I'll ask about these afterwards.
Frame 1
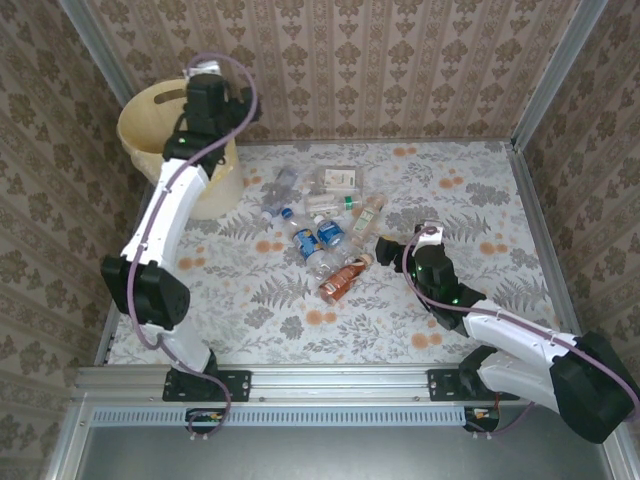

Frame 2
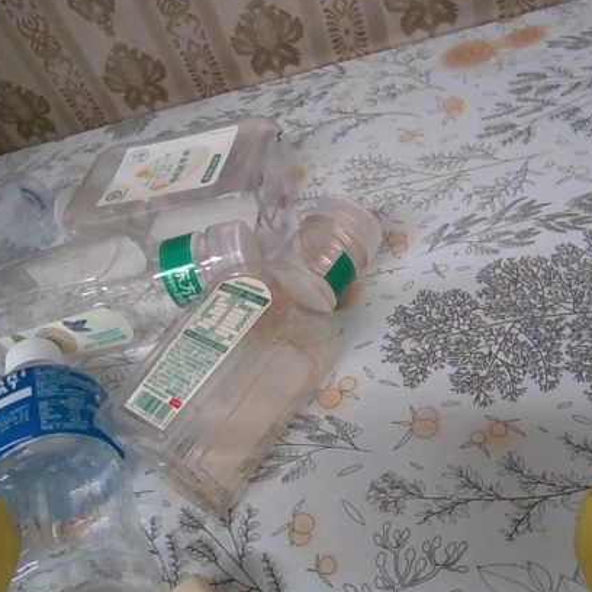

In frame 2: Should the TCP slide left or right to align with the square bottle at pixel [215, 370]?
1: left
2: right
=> 1
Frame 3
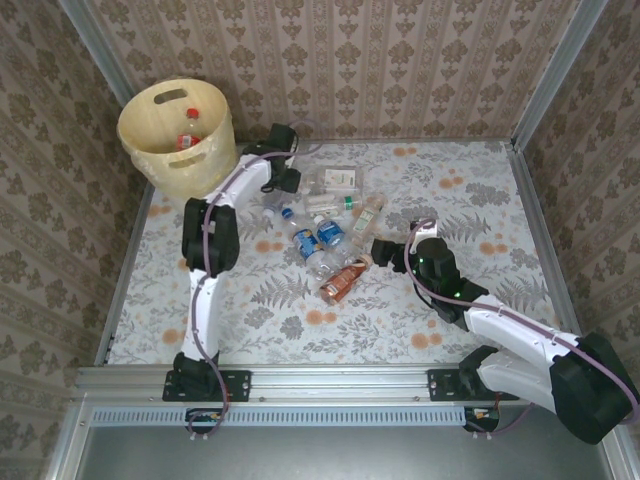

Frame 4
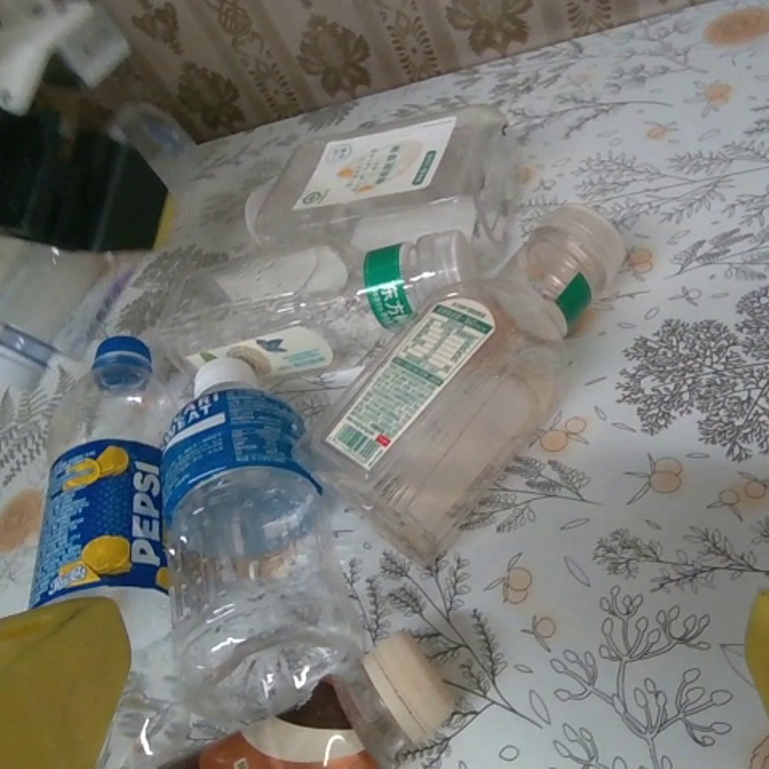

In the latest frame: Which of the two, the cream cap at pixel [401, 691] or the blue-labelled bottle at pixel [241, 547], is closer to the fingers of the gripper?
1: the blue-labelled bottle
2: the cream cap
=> 2
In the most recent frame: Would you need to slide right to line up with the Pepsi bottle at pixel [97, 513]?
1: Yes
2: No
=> 2
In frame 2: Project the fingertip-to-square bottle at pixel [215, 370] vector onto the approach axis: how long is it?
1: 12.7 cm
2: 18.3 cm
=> 1
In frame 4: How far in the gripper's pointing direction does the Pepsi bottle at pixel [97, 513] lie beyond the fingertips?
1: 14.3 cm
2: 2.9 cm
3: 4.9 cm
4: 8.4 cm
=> 1
